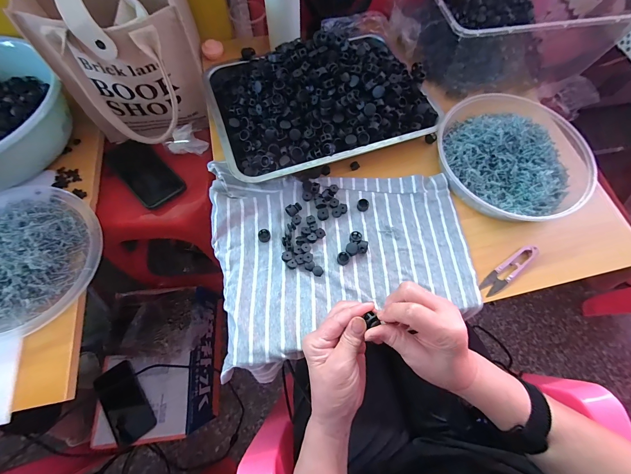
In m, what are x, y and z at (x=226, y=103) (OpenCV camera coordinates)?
(-0.143, -0.213, 0.444)

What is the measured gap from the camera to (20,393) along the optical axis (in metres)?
0.359

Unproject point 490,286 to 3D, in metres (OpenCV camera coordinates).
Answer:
(0.236, 0.067, 0.374)

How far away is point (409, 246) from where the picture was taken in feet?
1.288

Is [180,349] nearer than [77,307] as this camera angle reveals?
No

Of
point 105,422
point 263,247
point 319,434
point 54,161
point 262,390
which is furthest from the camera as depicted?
point 262,390

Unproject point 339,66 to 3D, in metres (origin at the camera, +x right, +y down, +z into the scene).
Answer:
(0.035, -0.241, 0.394)

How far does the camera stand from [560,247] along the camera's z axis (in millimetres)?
402

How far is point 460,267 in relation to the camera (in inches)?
15.03

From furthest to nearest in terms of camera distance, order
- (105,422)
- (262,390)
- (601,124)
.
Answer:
(601,124) > (262,390) > (105,422)

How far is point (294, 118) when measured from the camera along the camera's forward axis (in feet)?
1.350

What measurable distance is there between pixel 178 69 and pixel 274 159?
0.228 m

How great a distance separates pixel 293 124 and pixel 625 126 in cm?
134.2

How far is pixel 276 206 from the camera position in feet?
1.353

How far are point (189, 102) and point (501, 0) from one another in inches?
23.65

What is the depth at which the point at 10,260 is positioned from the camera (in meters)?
0.375

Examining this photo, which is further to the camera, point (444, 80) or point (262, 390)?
point (262, 390)

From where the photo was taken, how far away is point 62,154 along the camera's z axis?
0.487 meters

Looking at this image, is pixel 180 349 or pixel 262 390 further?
pixel 262 390

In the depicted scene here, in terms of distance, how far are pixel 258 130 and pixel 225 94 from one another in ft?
0.299

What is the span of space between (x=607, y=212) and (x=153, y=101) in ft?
2.440

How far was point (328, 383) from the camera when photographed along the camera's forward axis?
0.281m

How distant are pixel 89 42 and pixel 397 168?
46.4 cm
